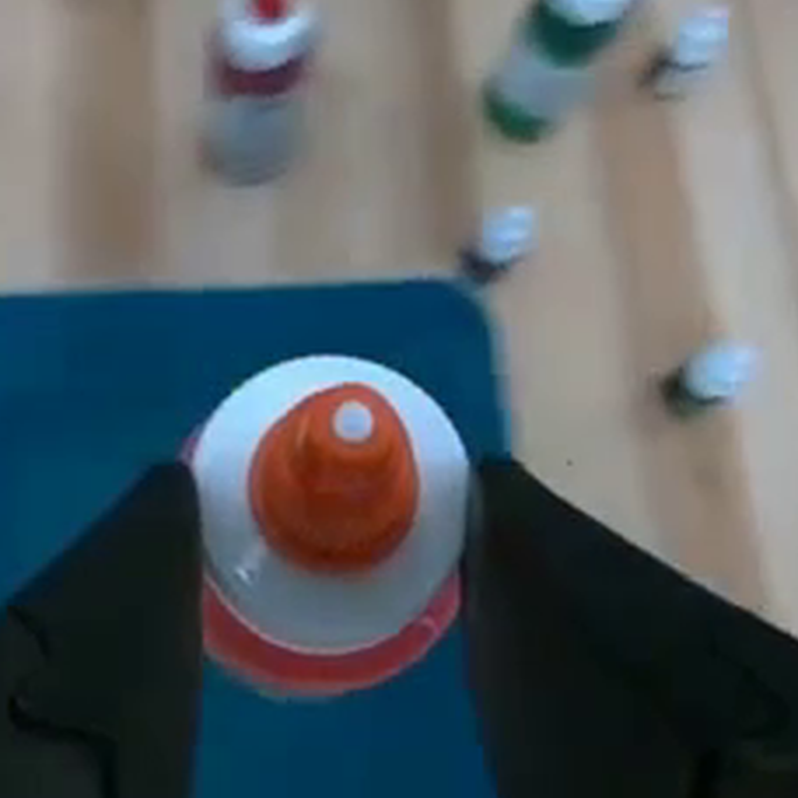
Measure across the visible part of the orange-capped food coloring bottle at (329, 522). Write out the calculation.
Actual span ≈ 3.2 cm
Opposite edges: (329, 358), (329, 694)
Span in the image = 694 - 358 = 336 px
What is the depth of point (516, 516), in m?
0.091
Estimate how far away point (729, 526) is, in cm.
42.8
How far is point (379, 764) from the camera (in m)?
0.391
